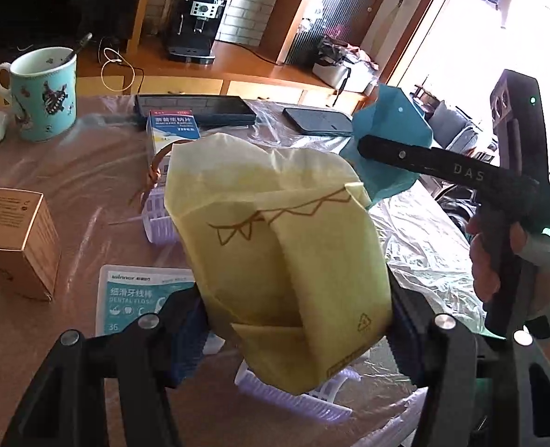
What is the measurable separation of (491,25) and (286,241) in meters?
2.95

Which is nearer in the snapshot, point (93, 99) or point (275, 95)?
point (93, 99)

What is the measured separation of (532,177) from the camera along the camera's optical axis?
0.413ft

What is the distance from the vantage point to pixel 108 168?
0.793ft

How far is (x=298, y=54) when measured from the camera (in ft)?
5.10

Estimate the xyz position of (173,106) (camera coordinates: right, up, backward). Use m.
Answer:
(-0.129, 0.144, -0.321)

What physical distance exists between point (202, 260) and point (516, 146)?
7.90 inches

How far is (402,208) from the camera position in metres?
0.37

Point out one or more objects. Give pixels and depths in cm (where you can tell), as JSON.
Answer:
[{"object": "mug", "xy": [43, 93]}, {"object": "brown box", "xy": [13, 238]}, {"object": "yellow paper-like bag", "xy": [278, 229], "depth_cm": 7.7}, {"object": "blue bag", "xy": [386, 127], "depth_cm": 20.0}, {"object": "medicine box", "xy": [172, 130], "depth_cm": 24.0}, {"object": "tablet", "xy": [195, 109]}]

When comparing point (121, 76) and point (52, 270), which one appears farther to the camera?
point (121, 76)

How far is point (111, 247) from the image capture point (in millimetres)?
196

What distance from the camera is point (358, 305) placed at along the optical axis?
0.08 metres

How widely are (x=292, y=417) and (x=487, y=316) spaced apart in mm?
178

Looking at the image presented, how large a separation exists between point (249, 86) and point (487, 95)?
2.26 metres

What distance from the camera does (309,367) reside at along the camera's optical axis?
76mm

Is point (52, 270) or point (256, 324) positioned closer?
point (256, 324)

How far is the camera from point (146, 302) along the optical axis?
15.8 cm

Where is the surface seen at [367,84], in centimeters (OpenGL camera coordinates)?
(57.4, 86.3, -156.5)
